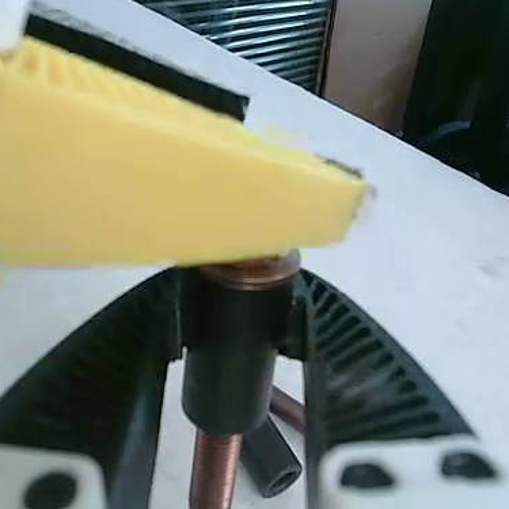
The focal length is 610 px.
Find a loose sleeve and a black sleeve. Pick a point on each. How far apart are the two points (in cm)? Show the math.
Loose sleeve: pixel (273, 463), depth ≈ 24.2 cm
Black sleeve: pixel (232, 371), depth ≈ 12.5 cm
Difference across the image ≈ 7.3 cm
Depth difference = 24.2 - 12.5 = 11.7 cm
Total distance = sqrt(difference across the image^2 + depth difference^2) = sqrt(7.3^2 + 11.7^2) = 13.8 cm
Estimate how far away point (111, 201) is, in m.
0.09
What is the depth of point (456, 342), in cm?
35.0
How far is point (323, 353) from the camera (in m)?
0.10
